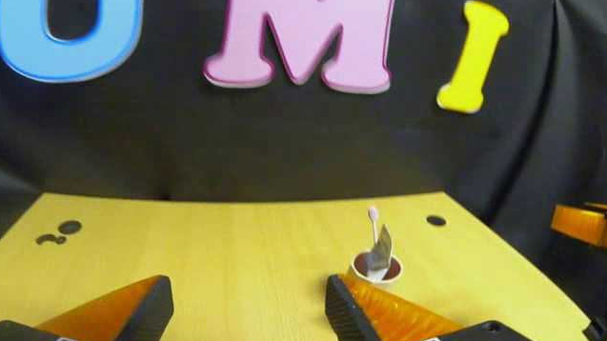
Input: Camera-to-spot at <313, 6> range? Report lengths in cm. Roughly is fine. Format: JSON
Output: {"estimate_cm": 39}
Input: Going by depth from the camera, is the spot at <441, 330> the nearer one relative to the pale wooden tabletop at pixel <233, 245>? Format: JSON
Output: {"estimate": true}
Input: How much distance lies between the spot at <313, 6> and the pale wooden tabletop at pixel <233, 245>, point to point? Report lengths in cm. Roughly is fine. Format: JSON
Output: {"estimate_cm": 44}
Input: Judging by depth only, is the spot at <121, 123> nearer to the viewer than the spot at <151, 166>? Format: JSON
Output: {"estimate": true}
